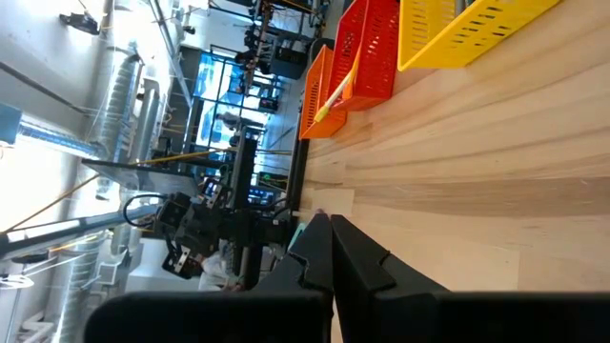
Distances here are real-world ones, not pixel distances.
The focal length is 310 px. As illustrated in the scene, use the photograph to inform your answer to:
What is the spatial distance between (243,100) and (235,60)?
446 millimetres

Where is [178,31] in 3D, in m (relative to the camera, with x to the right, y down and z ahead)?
(-1.362, -1.557, 3.401)

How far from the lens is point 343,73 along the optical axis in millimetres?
483

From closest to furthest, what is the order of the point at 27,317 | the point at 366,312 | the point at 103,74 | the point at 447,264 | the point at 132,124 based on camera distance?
the point at 366,312
the point at 447,264
the point at 27,317
the point at 103,74
the point at 132,124

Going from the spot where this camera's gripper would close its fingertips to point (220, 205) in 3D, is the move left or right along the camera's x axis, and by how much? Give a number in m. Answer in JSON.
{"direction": "left", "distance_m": 0.172}

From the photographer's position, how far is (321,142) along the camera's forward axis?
680mm

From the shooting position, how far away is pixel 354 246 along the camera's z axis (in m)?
0.080

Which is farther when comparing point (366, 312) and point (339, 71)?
point (339, 71)

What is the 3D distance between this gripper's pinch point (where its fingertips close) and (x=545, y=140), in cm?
16.8

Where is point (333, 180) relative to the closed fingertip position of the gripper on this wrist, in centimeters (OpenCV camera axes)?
(4.5, -0.5, 44.8)

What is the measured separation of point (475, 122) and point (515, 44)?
0.062m

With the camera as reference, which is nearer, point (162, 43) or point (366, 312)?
point (366, 312)

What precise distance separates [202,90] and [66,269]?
7.061 ft

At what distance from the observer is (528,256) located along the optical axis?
18.8 centimetres

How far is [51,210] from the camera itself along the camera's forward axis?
2462 millimetres

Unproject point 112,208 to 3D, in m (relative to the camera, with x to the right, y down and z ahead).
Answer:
(-1.910, 0.358, 3.109)

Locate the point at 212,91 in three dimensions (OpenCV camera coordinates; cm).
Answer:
(-101.2, -91.0, 348.3)

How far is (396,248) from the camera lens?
0.329m

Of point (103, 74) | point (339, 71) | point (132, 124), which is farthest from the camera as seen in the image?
point (132, 124)

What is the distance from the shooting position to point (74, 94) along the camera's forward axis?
2.554m

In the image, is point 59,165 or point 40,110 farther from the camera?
point 59,165

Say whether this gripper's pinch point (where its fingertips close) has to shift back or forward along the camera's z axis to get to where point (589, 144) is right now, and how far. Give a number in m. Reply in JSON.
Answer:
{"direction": "forward", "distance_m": 0.058}

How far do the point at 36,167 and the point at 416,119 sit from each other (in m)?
2.866

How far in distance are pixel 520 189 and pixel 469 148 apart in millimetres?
61

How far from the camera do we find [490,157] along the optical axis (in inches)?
9.06

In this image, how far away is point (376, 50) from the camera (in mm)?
387

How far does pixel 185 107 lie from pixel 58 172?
4.547 feet
